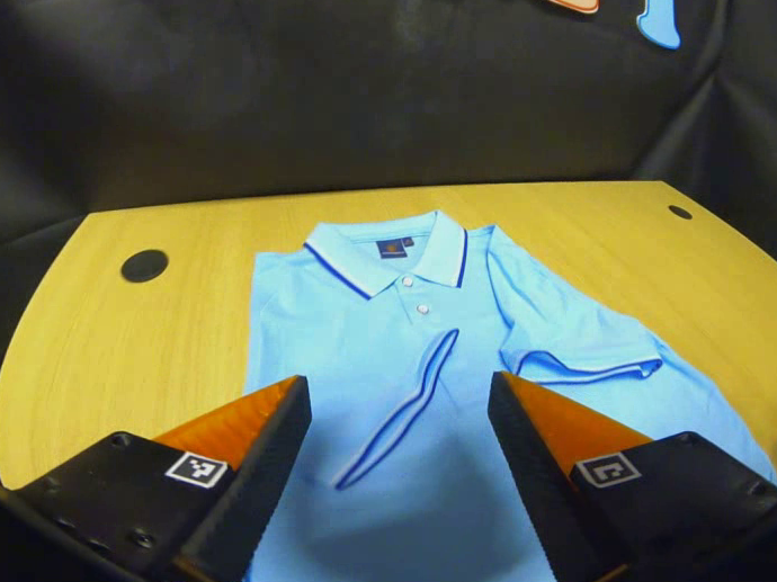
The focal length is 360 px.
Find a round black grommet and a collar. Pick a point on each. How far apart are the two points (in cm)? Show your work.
Round black grommet: at (146, 265), depth: about 28.4 cm
Collar: at (366, 272), depth: about 30.2 cm
Offset across the image: about 21.8 cm
Depth offset = 30.2 - 28.4 = 1.8 cm
Straight-line distance = sqrt(offset across the image^2 + depth offset^2) = sqrt(21.8^2 + 1.8^2) = 21.9 cm
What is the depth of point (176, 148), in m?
0.336
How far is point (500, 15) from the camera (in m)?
0.348
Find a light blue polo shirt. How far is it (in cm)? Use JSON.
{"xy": [411, 304], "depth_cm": 27.6}
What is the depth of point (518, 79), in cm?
41.1
